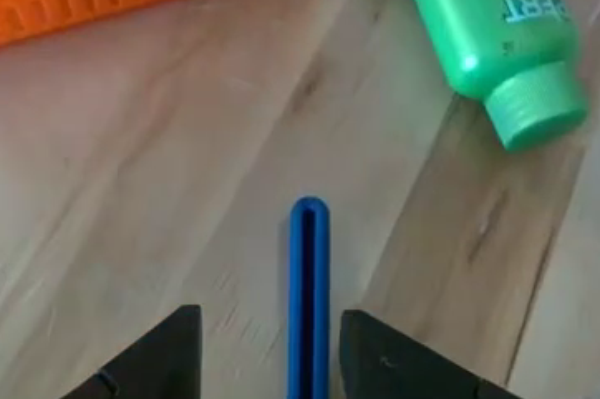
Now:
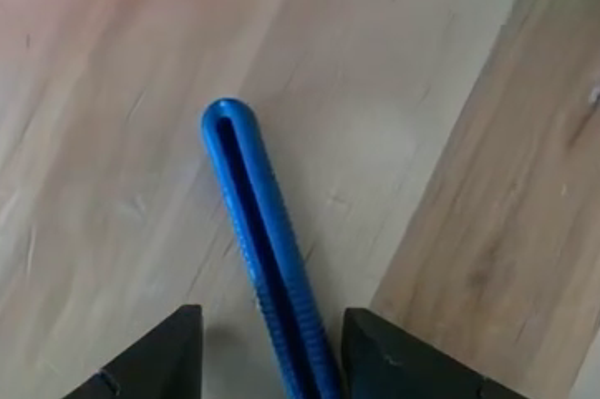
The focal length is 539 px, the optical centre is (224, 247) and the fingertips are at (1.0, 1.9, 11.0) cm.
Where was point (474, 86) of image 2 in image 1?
[401, 214]
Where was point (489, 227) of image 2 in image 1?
[416, 318]
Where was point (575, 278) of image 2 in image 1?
[482, 359]
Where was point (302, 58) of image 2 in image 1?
[277, 187]
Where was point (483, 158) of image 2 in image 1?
[409, 265]
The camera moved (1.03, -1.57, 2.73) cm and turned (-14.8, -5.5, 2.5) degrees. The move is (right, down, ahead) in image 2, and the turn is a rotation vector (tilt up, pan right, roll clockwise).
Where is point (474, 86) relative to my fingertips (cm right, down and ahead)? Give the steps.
In image 1: (401, 214)
Lens distortion: small
Corrected for the turn = (401, 214) rotated by (14.8, 5.5, -2.5) degrees = (467, 55)
Shift in y = 55 - 86 = -31 px
Pixels from centre = 55 - 247 = -192 px
Depth = (focal length * move down - pixels from centre * move ahead) / shift = (539 * (-1.57) - (-192) * 2.73) / (-31) = (-846.23 - (-524.16)) / (-31) = -322.07 / (-31) = 10.4 cm
Right of the camera = (x - centre x) * depth / focal length = (474 - 224) * 10.4 / 539 = 4.8 cm
Down from the camera = (y - centre y) * depth / focal length = (86 - 247) * 10.4 / 539 = -3.1 cm
Offset = (right, down, depth) - fingertips = (4.8, -3.1, 10.4) - (1.0, 1.9, 11.0) = (3.8, -5.0, -0.6) cm
Between the fingers? no
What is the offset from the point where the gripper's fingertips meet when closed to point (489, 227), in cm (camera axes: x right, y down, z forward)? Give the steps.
In image 1: (416, 318)
Lens distortion: small
Corrected for the turn = (416, 318) rotated by (14.8, 5.5, -2.5) degrees = (477, 168)
Shift in y = 168 - 227 = -59 px
Pixels from centre = 168 - 247 = -79 px
Depth = (focal length * move down - pixels from centre * move ahead) / shift = (539 * (-1.57) - (-79) * 2.73) / (-59) = (-846.23 - (-215.67)) / (-59) = -630.56 / (-59) = 10.7 cm
Right of the camera = (x - centre x) * depth / focal length = (489 - 224) * 10.7 / 539 = 5.3 cm
Down from the camera = (y - centre y) * depth / focal length = (227 - 247) * 10.7 / 539 = -0.4 cm
Offset = (right, down, depth) - fingertips = (5.3, -0.4, 10.7) - (1.0, 1.9, 11.0) = (4.3, -2.3, -0.3) cm
Between the fingers? no
